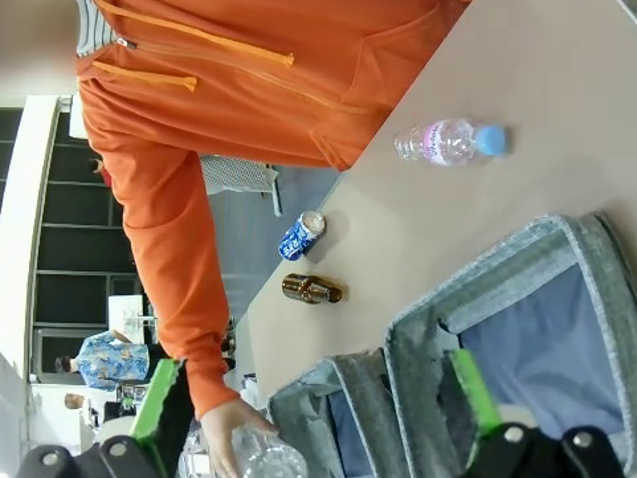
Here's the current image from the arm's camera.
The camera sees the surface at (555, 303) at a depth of 1.4 ft.
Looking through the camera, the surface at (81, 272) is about 21.2 ft away.
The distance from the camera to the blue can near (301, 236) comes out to 3.0 ft.
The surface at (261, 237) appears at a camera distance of 13.3 ft.
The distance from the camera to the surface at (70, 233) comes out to 21.7 ft.
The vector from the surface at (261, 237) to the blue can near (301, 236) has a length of 10.4 ft.
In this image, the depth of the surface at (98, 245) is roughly 22.1 ft.
